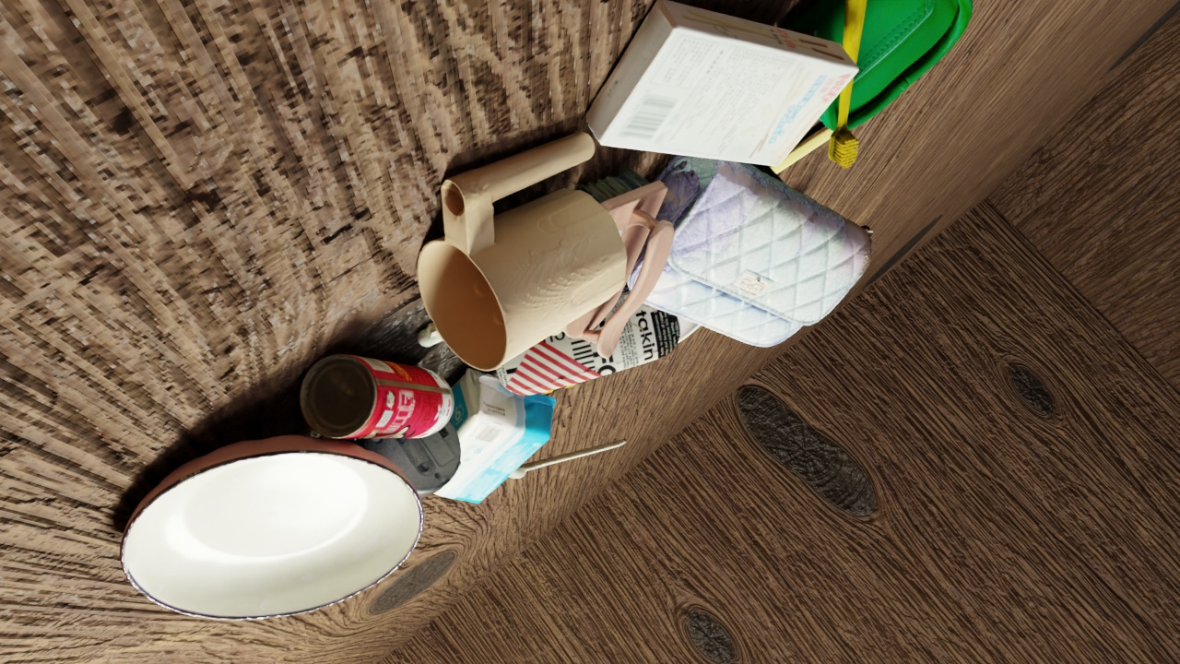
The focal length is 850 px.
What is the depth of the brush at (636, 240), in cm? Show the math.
Edges: (649, 183), (601, 357)
True size across the view: about 13.2 cm
Size in the image = sqrt((649 - 601)^2 + (357 - 183)^2) = 180 px
Distance = focal length * true size / size in the image = 850 * 13.2 / 180 = 62.3 cm
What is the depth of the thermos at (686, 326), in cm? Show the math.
Edges: (630, 170), (630, 367)
True size across the view: about 17.9 cm
Size in the image = 367 - 170 = 197 px
Distance = focal length * true size / size in the image = 850 * 17.9 / 197 = 77.2 cm
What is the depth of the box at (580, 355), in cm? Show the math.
Edges: (503, 386), (691, 322)
True size across the view: about 17.2 cm
Size in the image = sqrt((691 - 503)^2 + (386 - 322)^2) = 199 px
Distance = focal length * true size / size in the image = 850 * 17.2 / 199 = 73.5 cm
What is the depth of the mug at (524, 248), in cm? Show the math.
Edges: (420, 296), (616, 227)
True size across the view: about 12.5 cm
Size in the image = sqrt((616 - 420)^2 + (296 - 227)^2) = 208 px
Distance = focal length * true size / size in the image = 850 * 12.5 / 208 = 51.1 cm
